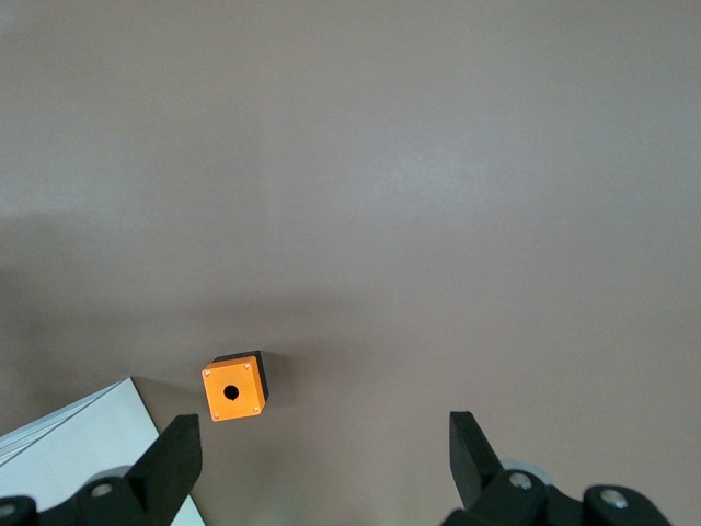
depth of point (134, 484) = 0.113 meters
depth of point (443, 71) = 0.612 meters
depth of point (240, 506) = 0.682 meters
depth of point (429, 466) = 0.671 meters
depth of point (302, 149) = 0.627 meters
